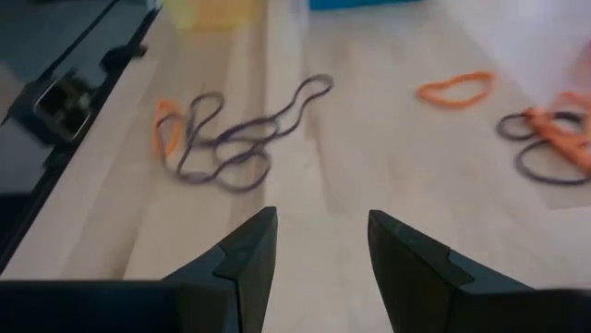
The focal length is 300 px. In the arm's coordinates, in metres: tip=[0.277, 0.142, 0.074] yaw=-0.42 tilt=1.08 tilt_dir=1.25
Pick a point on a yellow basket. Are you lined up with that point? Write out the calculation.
Yellow basket: at (206, 14)
Going straight down, the gripper lands at: (341, 293)
Error right in the picture ~ -0.148 m
Error up in the picture ~ 0.371 m
Picture right, in the arm's axes = (cos(yaw), sin(yaw)) = (cos(-0.42), sin(-0.42)) = (0.913, -0.408)
Picture up, in the arm's axes = (-sin(yaw), cos(yaw)) = (0.408, 0.913)
Move = error right * picture right + error up * picture up = -0.148 * (0.913, -0.408) + 0.371 * (0.408, 0.913) = (0.016, 0.399) m
Target = tip + move = (0.277, 0.142) + (0.016, 0.399) = (0.293, 0.541) m
Length of the move = sqrt(0.016**2 + 0.399**2) = 0.399 m
Lined up (within 0.02 m)? 0.399 >= 0.02, so no
